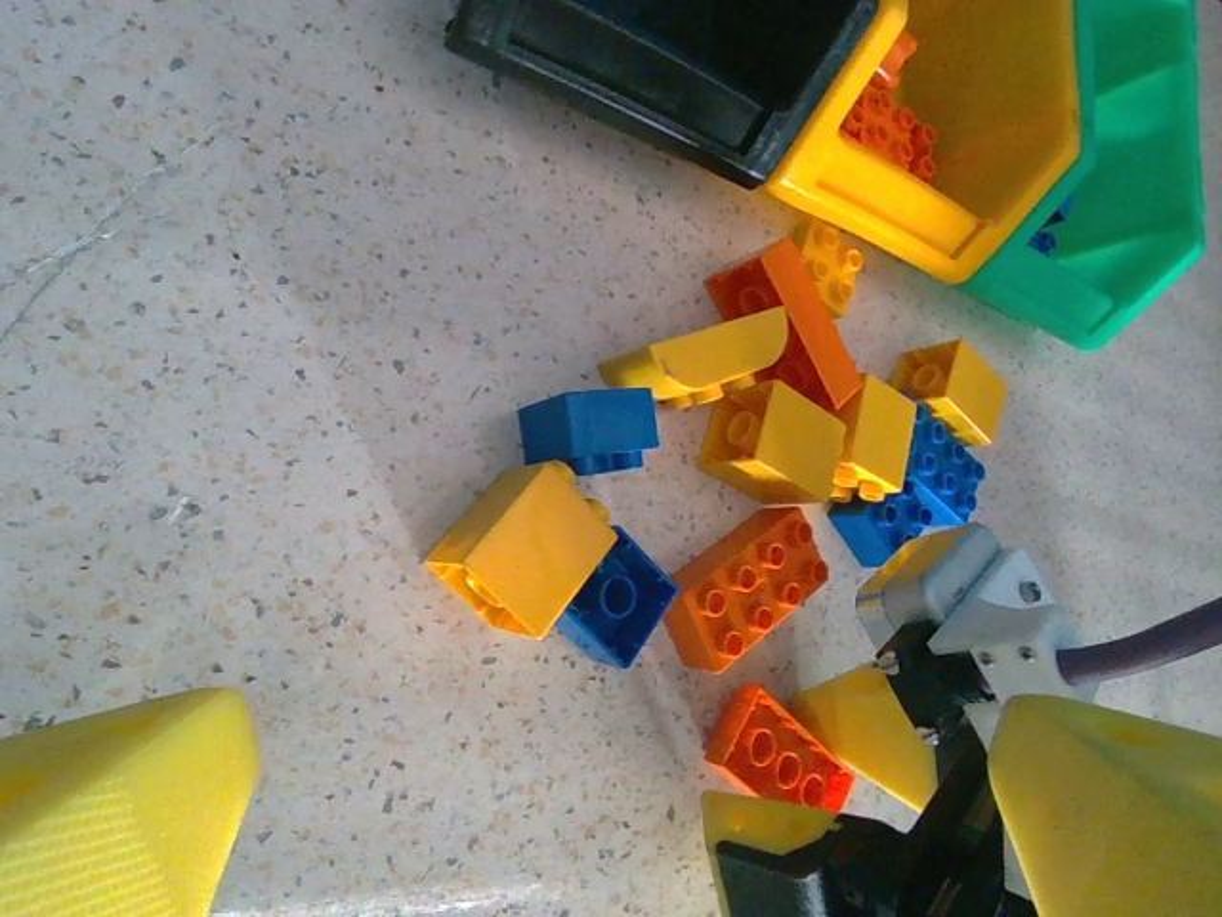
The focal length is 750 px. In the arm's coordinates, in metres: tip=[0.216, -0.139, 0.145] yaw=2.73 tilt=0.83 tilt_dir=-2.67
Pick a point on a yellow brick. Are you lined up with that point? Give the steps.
Yellow brick: pixel (520, 545)
Where the gripper would land, going straight down: (345, 635)
Gap right in the picture ~ 0.037 m
Gap up in the picture ~ 0.025 m
Picture right, in the arm's axes = (cos(yaw), sin(yaw)) = (cos(2.73), sin(2.73)) = (-0.916, 0.400)
Picture up, in the arm's axes = (-sin(yaw), cos(yaw)) = (-0.400, -0.916)
Move = gap right * picture right + gap up * picture up = 0.037 * (-0.916, 0.400) + 0.025 * (-0.400, -0.916) = (-0.044, -0.008) m
New position = tip + move = (0.216, -0.139) + (-0.044, -0.008) = (0.172, -0.147) m
Distance to move = sqrt((-0.044)**2 + (-0.008)**2) = 0.045 m
Lined up (within 0.02 m)? 0.045 >= 0.02, so no
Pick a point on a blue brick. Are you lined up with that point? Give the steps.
Blue brick: pixel (621, 600)
Where the gripper would land, going straight down: (345, 635)
Gap right in the picture ~ 0.077 m
Gap up in the picture ~ 0.008 m
Picture right, in the arm's axes = (cos(yaw), sin(yaw)) = (cos(2.73), sin(2.73)) = (-0.916, 0.400)
Picture up, in the arm's axes = (-sin(yaw), cos(yaw)) = (-0.400, -0.916)
Move = gap right * picture right + gap up * picture up = 0.077 * (-0.916, 0.400) + 0.008 * (-0.400, -0.916) = (-0.074, 0.023) m
New position = tip + move = (0.216, -0.139) + (-0.074, 0.023) = (0.142, -0.116) m
Distance to move = sqrt((-0.074)**2 + 0.023**2) = 0.077 m
Lined up (within 0.02 m)? 0.077 >= 0.02, so no
